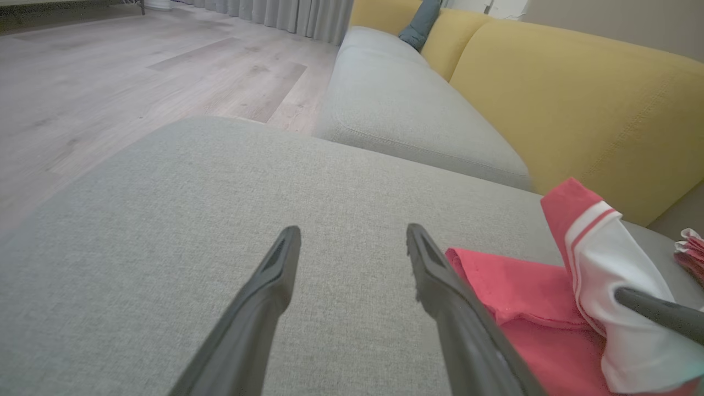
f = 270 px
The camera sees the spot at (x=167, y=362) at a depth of 161 mm.
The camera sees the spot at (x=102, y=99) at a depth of 1051 mm.
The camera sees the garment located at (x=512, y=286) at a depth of 232 mm.
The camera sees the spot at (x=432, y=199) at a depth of 360 mm.
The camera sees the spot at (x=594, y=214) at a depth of 193 mm.
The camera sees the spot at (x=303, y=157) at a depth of 379 mm.
